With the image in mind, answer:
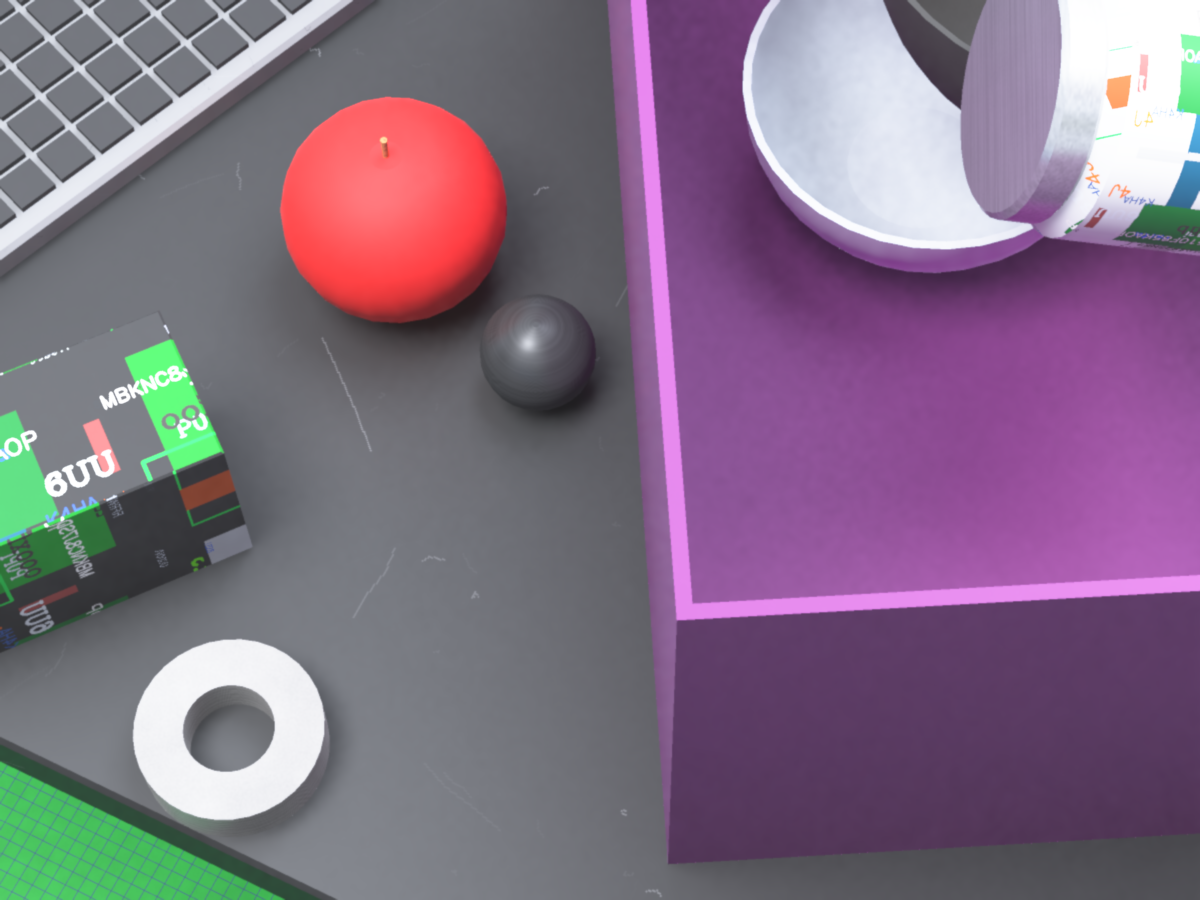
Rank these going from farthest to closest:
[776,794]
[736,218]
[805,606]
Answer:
[736,218] → [776,794] → [805,606]

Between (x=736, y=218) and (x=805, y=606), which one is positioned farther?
(x=736, y=218)

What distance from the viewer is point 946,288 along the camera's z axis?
1.048 meters

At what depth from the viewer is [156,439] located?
0.939 m

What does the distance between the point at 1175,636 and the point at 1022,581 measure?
0.208m

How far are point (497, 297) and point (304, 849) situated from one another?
227mm

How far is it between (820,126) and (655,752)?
0.260 meters

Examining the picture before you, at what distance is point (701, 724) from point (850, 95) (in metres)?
0.337

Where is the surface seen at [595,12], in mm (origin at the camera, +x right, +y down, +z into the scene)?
(-2, -175, 1109)

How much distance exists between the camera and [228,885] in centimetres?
169.4

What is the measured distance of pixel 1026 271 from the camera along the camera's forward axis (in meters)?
1.051

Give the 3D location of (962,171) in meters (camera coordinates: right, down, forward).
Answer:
(0.140, -0.107, 1.066)

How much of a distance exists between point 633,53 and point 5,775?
3.318 feet

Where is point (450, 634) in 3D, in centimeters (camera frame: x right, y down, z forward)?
(-5.4, 6.6, 99.2)

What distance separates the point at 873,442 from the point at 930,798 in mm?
164

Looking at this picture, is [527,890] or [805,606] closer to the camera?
[805,606]

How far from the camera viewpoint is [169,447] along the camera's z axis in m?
0.937

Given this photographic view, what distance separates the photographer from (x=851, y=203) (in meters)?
1.060

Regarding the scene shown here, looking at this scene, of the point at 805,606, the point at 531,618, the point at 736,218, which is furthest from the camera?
the point at 736,218

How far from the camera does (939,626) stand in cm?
77.1

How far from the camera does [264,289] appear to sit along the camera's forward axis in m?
1.055

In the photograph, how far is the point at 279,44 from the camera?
1.087 metres
